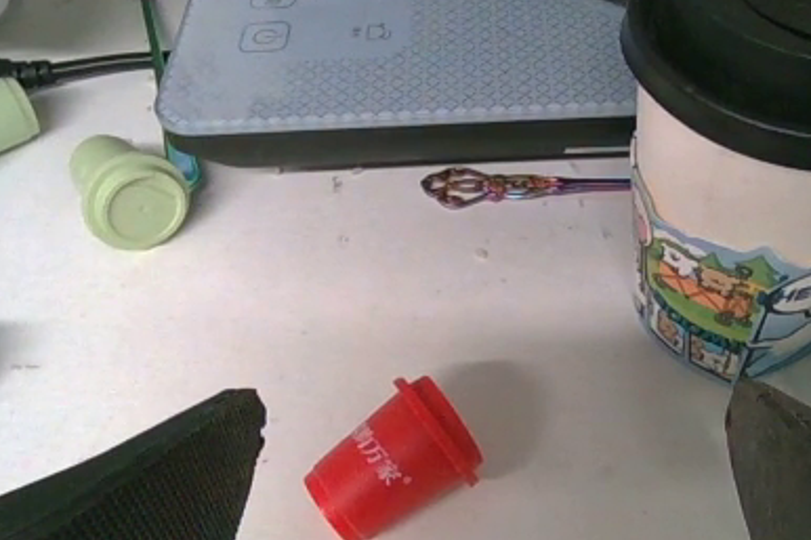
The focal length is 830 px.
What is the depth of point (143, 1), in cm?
38.9
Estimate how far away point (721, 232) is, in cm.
20.5
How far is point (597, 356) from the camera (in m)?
0.268
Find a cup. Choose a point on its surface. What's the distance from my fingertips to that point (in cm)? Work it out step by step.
Where the fingertips would meet: at (462, 410), depth ≈ 14.9 cm
Cup: at (410, 452), depth ≈ 21.9 cm
Ahead = object depth - fingertip depth = 21.9 - 14.9 = 7.0 cm
Right of the fingertips ≈ -1.6 cm
Down from the fingertips ≈ 2.0 cm
Distance = sqrt(ahead^2 + right^2 + down^2) = sqrt(7.0^2 + (-1.6)^2 + 2.0^2) = 7.5 cm
